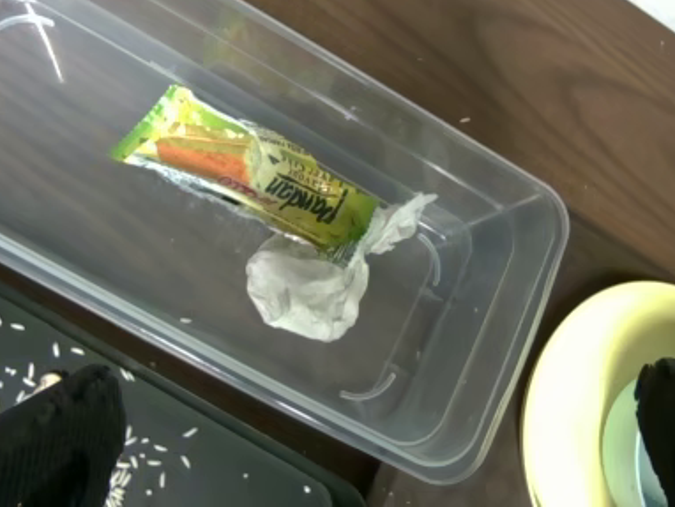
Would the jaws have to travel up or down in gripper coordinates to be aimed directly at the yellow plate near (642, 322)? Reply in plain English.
Go down.

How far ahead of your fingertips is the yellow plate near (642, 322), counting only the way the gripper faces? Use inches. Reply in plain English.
8.3 in forward.

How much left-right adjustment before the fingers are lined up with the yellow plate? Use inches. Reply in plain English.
Best guess: 6.5 in to the right.

